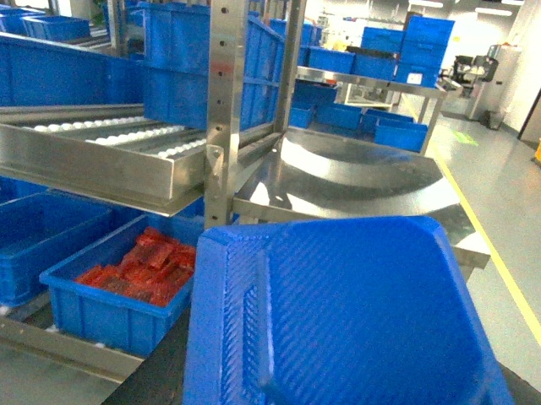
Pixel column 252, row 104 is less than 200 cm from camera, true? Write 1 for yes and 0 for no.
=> 1
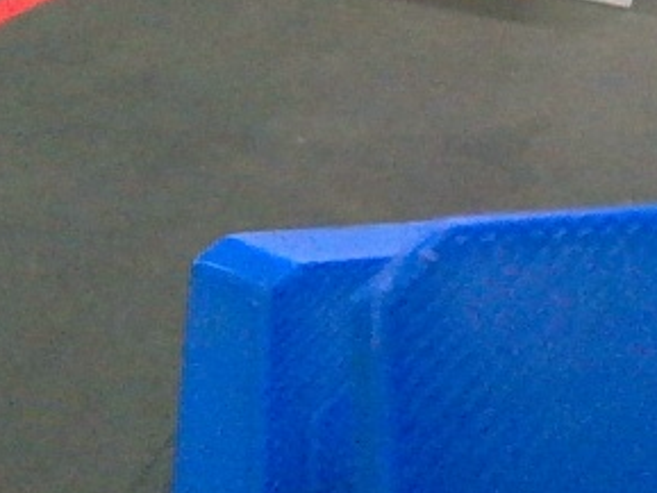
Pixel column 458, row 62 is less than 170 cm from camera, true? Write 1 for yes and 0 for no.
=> 1
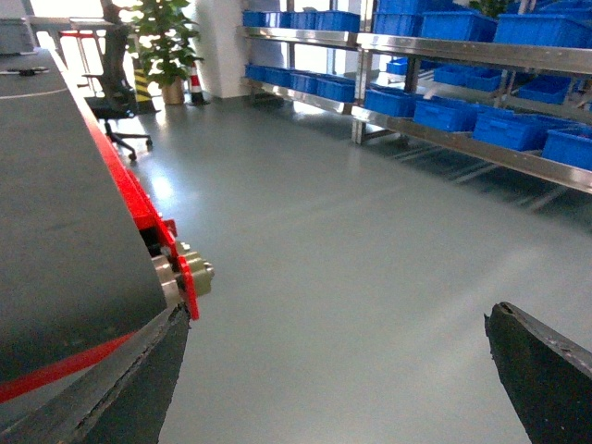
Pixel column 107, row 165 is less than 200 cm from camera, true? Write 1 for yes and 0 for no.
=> 1
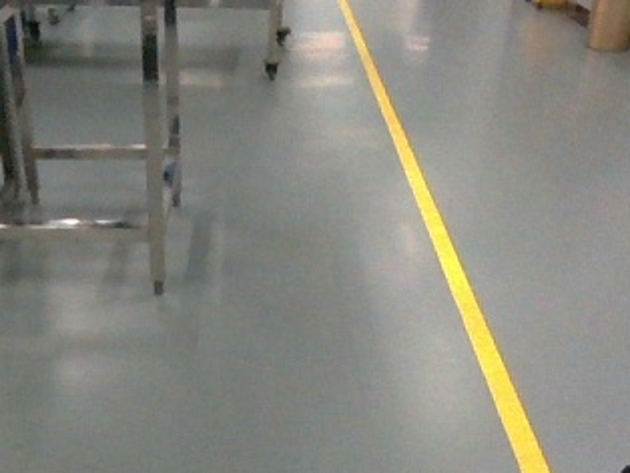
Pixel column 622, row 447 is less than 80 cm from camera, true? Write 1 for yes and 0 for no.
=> 0
